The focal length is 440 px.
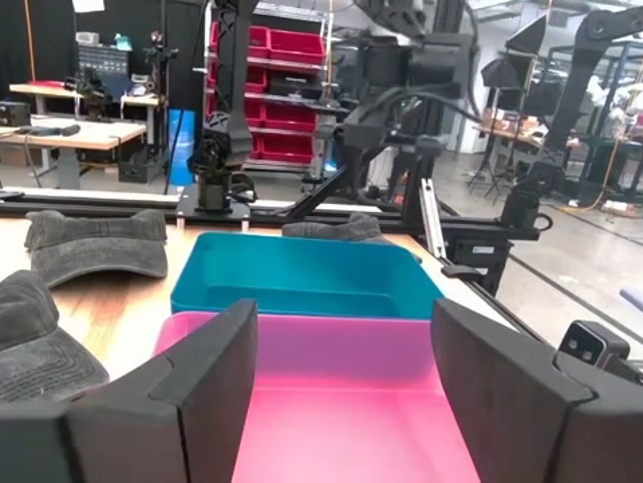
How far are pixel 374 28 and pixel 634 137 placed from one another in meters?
4.896

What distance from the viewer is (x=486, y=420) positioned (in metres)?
0.081

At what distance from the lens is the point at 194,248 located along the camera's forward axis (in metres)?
0.457

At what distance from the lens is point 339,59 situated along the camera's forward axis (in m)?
4.439

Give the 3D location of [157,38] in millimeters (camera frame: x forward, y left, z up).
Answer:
(4168, 1603, 1979)

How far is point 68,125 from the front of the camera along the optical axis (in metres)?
2.113

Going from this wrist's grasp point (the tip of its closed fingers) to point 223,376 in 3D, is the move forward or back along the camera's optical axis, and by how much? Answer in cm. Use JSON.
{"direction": "back", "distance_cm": 3.3}

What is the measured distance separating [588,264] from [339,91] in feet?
9.081

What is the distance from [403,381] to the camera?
0.394m

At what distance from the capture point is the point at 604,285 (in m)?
2.977

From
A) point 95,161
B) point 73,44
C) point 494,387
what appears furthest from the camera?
point 73,44

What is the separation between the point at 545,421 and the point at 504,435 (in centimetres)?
1.3

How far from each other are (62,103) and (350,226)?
3628 mm

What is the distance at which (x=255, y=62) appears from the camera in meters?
4.405

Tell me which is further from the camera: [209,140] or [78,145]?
[78,145]

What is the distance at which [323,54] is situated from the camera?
4.468 m

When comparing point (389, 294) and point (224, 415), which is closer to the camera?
point (224, 415)

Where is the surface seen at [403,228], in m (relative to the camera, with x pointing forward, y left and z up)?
(0.861, -0.161, 0.025)

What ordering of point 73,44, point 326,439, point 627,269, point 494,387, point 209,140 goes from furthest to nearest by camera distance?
point 73,44 > point 627,269 > point 209,140 > point 326,439 > point 494,387

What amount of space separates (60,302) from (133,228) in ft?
0.489

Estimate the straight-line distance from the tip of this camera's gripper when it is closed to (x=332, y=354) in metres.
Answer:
0.277

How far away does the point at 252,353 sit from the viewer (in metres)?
0.099

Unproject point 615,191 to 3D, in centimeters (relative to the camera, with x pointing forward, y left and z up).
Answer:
(447.2, -298.7, 51.0)

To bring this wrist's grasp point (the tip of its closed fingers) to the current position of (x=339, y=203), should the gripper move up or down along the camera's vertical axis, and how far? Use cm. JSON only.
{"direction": "up", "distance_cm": 10.5}

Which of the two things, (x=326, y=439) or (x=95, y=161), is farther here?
(x=95, y=161)

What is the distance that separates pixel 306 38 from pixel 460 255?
13.657 feet

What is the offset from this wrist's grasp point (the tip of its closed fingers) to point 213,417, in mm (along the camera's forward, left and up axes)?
(-38, 25, -10)
